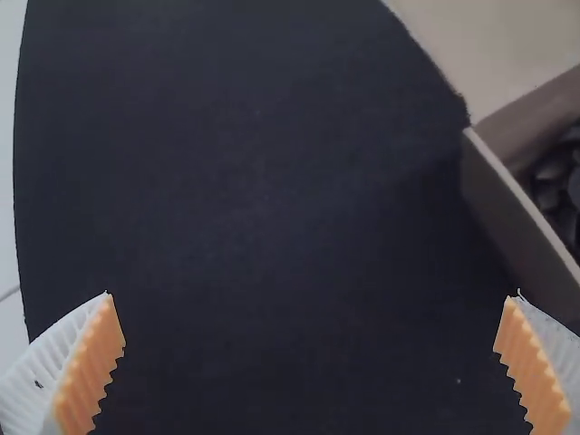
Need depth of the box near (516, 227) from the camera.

The depth of the box near (516, 227) is 0.27 m.

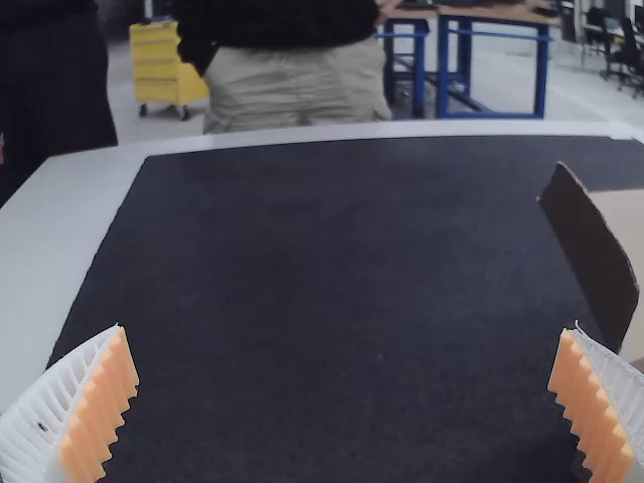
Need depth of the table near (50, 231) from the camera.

The depth of the table near (50, 231) is 0.67 m.

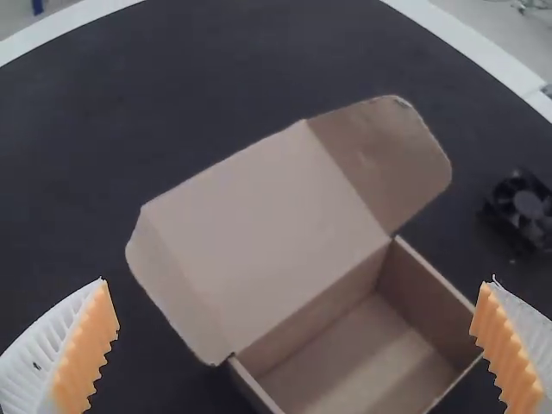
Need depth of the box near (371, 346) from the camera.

The depth of the box near (371, 346) is 0.43 m.

